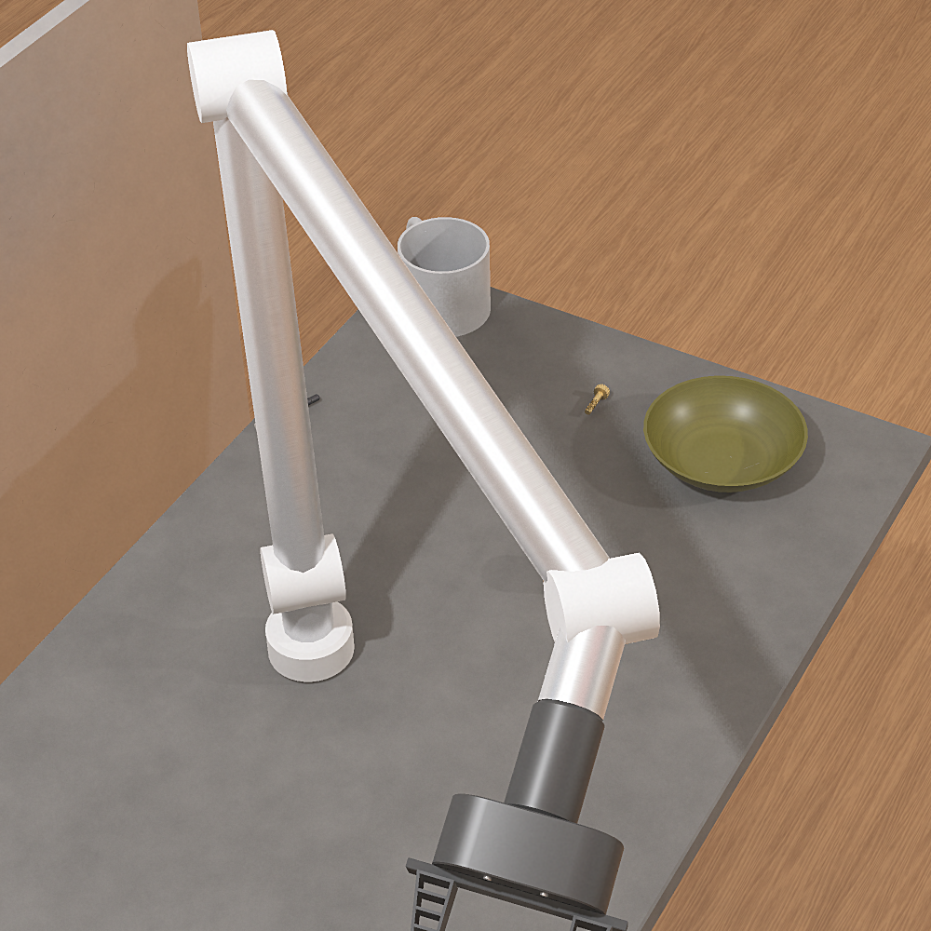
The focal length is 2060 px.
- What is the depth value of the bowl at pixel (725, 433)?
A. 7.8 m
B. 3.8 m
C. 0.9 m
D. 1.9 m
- D.
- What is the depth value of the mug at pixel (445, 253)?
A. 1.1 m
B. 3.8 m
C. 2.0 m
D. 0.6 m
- C.
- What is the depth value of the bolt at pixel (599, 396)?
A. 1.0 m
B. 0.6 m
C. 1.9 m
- C.
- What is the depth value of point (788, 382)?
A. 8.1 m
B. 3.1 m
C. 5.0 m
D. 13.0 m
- B.
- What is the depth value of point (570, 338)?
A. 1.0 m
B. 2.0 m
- B.
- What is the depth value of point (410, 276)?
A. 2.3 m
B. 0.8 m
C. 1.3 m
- C.
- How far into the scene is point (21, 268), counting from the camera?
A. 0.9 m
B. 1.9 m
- B.
